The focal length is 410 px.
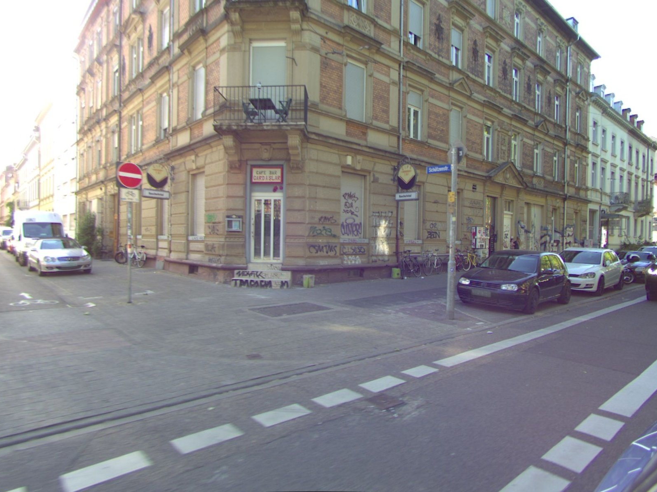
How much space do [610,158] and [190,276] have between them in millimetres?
36323

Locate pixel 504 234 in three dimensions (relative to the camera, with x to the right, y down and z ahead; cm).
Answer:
(943, -59, 2216)

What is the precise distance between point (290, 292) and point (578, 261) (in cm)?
973

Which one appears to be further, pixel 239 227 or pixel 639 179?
pixel 639 179

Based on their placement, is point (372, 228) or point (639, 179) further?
point (639, 179)

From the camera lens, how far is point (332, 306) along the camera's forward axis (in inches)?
364

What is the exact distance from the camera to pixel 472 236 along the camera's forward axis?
19.9 metres

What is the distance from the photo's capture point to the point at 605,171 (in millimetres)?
34810

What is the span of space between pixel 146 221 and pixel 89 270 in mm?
3471

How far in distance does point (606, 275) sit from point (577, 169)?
65.2 feet

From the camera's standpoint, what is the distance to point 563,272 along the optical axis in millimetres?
11001

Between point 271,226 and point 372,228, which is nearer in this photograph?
point 271,226

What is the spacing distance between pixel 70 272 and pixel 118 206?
734 cm

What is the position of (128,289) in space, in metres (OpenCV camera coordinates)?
(-5.65, 1.18, 11.35)

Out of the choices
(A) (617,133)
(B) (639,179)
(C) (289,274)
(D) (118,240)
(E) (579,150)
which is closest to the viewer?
(C) (289,274)

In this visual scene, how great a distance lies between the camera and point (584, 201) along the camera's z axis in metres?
30.4

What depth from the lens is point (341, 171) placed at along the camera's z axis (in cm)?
1383

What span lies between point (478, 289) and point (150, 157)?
50.4 feet

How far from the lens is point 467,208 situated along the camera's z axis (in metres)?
19.6

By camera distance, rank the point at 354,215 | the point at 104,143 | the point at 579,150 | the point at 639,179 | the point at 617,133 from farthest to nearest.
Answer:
the point at 639,179 → the point at 617,133 → the point at 579,150 → the point at 104,143 → the point at 354,215

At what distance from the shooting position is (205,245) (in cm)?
1389

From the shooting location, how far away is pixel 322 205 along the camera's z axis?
13.2 m

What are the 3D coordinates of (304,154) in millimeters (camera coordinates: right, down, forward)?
(-746, -2753, 12741)
